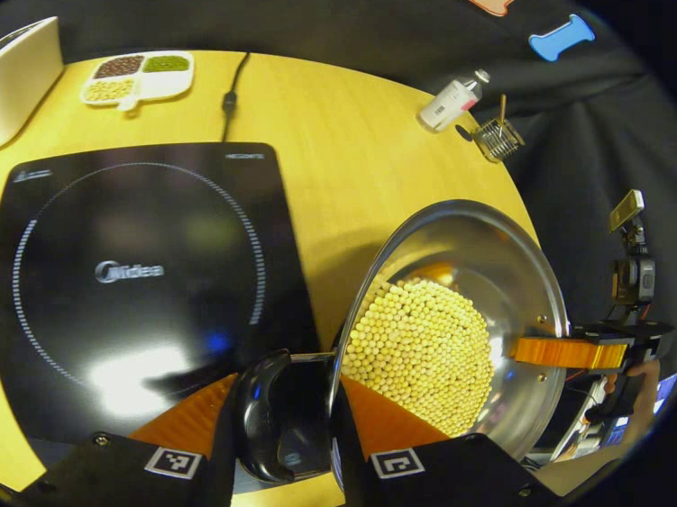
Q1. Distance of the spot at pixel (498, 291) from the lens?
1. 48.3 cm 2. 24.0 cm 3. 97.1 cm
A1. 2

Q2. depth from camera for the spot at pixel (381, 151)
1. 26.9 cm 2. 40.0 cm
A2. 2

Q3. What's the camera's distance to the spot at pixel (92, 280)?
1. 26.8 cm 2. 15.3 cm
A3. 2

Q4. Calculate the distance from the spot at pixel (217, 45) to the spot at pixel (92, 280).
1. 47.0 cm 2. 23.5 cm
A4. 1

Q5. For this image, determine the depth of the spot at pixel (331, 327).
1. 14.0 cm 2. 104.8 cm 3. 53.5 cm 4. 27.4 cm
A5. 4

